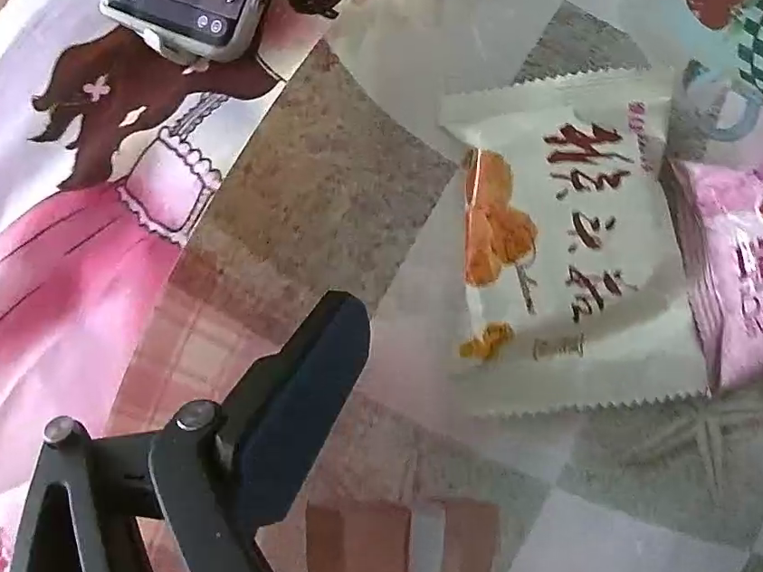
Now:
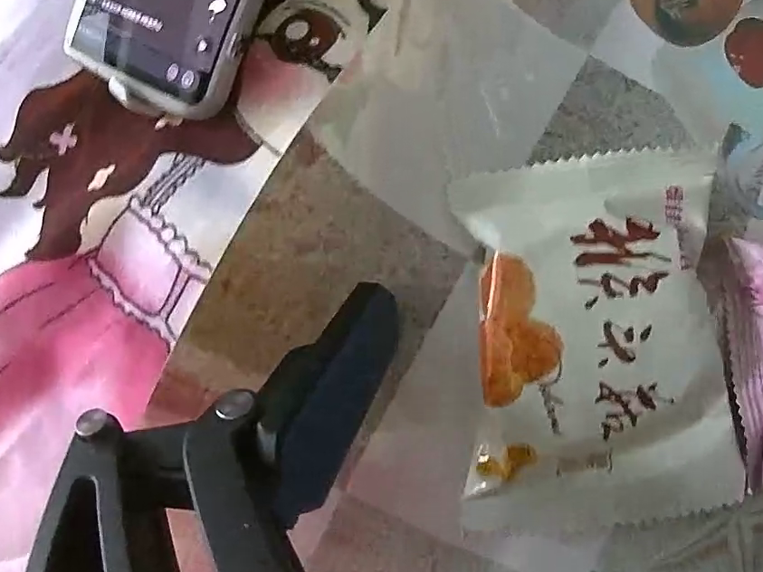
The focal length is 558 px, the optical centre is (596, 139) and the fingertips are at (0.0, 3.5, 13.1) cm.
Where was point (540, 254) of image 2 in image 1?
[517, 151]
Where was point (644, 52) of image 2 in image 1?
out of view
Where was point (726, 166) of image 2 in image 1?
[686, 95]
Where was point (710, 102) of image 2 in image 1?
[671, 41]
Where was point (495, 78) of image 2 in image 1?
[482, 14]
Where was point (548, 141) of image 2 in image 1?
[529, 69]
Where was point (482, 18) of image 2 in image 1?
out of view
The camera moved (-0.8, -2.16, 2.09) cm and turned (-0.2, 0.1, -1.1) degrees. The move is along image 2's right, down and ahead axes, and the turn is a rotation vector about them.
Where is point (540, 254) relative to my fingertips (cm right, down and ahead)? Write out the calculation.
Same point in image 1: (517, 151)
Lens distortion: small
Corrected for the turn = (517, 151) rotated by (0.2, -0.1, 1.1) degrees = (516, 148)
Disparity in y = 148 - 254 = -106 px
Pixels from centre = 148 - 139 = 9 px
Depth = (focal length * move down - pixels from centre * move ahead) / disparity = (558 * (-2.16) - 9 * 2.09) / (-106) = (-1205.28 - 18.81) / (-106) = -1224.09 / (-106) = 11.5 cm
Right of the camera = (x - centre x) * depth / focal length = (540 - 596) * 11.5 / 558 = -1.2 cm
Down from the camera = (y - centre y) * depth / focal length = (254 - 139) * 11.5 / 558 = 2.4 cm
Offset = (right, down, depth) - fingertips = (-1.2, 2.4, 11.5) - (0.0, 3.5, 13.1) = (-1.2, -1.1, -1.6) cm
Would the fingertips close on that exact spot? maybe
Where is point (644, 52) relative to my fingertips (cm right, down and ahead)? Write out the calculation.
Same point in image 1: out of view, so can't triangulate
Depth by eye ≈ 16.0 cm
Right of the camera = (x - centre x) * depth / focal length = (644 - 596) * 16.0 / 558 = 1.4 cm
Down from the camera = (y - centre y) * depth / focal length = (52 - 139) * 16.0 / 558 = -2.5 cm
Offset = (right, down, depth) - fingertips = (1.4, -2.5, 16.0) - (0.0, 3.5, 13.1) = (1.4, -6.0, 2.9) cm
Would the fingertips close on that exact spot? no
